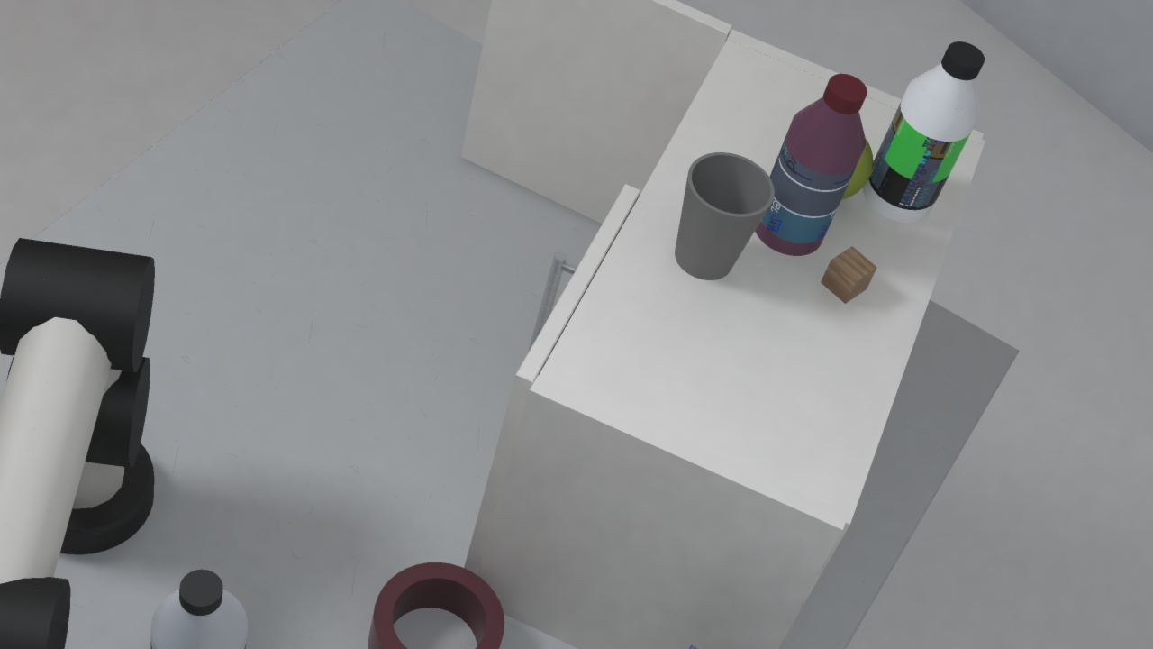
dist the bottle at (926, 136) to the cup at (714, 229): 0.7 ft.
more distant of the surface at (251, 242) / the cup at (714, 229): The surface at (251, 242).
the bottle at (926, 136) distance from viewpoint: 4.3 ft.
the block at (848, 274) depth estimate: 4.2 ft.
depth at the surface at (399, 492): 4.8 ft.
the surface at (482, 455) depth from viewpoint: 5.0 ft.
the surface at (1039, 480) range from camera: 8.6 ft.
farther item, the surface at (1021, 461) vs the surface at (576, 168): The surface at (1021, 461).
